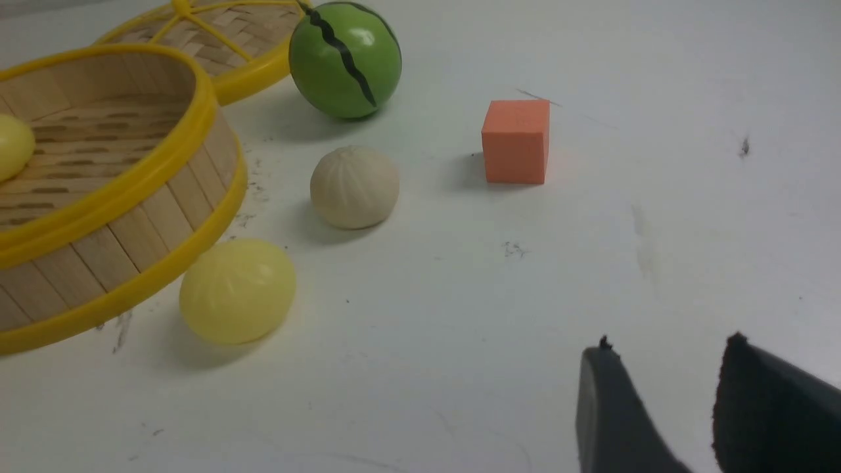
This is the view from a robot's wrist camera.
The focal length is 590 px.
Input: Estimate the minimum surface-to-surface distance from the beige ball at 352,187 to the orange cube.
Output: 0.050 m
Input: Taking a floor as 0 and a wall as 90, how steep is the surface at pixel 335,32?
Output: 37°
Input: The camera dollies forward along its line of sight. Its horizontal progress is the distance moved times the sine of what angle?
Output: 48°
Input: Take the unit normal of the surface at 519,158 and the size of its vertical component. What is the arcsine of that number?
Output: 1°
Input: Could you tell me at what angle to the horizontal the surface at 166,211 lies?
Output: 87°
